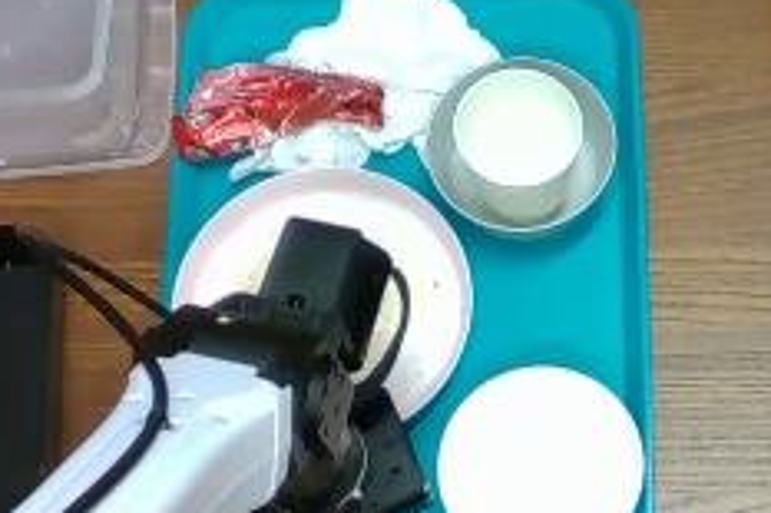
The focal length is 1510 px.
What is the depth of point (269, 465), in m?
0.61
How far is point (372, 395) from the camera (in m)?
0.82
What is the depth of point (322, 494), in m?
0.75
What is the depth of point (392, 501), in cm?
79.8
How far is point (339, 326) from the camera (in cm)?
70.4
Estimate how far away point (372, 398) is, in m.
0.82
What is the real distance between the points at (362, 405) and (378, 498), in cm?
5.3
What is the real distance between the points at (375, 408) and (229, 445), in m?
0.25
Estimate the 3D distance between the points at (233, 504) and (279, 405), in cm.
4.3
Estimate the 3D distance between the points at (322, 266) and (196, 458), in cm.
18.1
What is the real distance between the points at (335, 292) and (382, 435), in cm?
12.7
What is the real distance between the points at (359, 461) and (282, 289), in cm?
10.9
